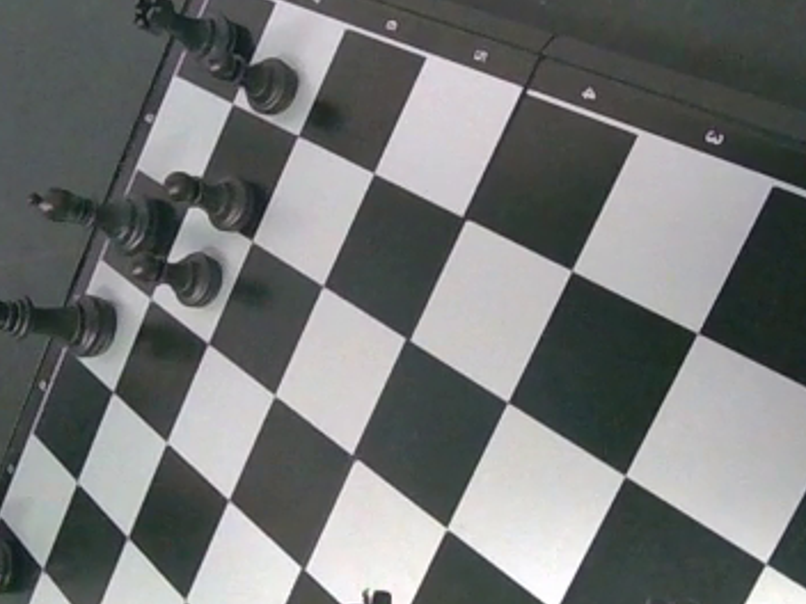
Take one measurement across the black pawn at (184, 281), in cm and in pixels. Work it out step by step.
True size ~ 1.9 cm
Opposite edges: (147, 281), (220, 281)
Size in pixels = 220 - 147 = 73 px
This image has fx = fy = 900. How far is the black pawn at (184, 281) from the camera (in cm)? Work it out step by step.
Distance from the camera = focal length * true size / size in pixels = 900 * 1.9 / 73 = 23.4 cm
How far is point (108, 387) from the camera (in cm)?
27.3
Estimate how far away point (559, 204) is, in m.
0.194
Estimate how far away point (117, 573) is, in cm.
25.9
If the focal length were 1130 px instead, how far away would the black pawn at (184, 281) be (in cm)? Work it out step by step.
Distance from the camera = focal length * true size / size in pixels = 1130 * 1.9 / 73 = 29.4 cm
